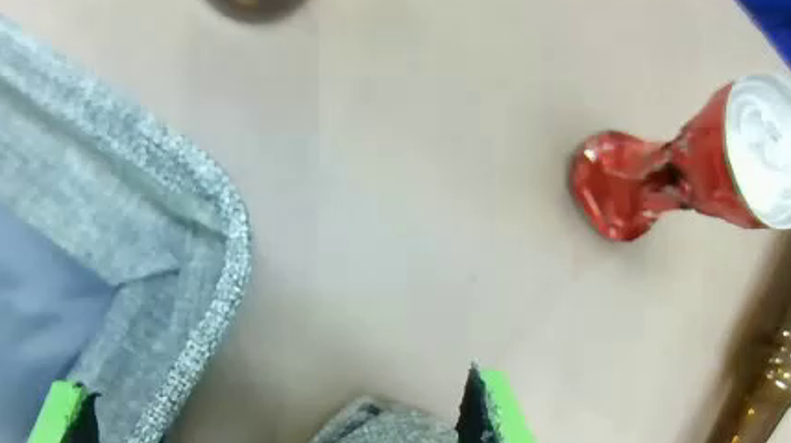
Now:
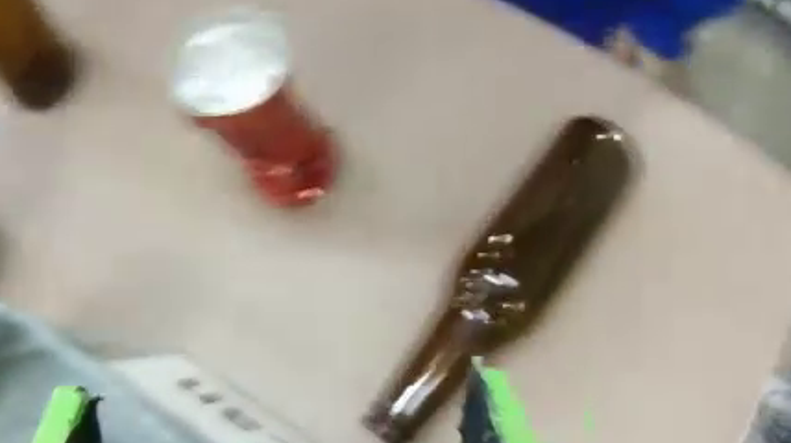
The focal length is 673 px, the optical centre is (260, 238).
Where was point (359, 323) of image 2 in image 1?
[659, 383]
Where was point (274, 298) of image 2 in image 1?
[592, 353]
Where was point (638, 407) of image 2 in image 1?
out of view
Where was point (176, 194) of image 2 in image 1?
[488, 204]
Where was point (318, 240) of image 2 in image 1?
[633, 286]
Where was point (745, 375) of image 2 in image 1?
out of view
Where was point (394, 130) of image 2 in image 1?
hidden
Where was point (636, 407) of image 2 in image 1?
out of view
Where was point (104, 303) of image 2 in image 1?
[400, 355]
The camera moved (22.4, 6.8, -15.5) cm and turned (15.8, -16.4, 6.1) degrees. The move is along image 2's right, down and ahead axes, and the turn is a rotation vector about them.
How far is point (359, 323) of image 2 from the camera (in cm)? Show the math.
In image 1: (659, 383)
Lens distortion: too large to triangulate
Estimated depth ≈ 34.7 cm
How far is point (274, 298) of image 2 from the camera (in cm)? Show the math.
In image 1: (592, 353)
Lens distortion: too large to triangulate
Estimated depth ≈ 35.9 cm
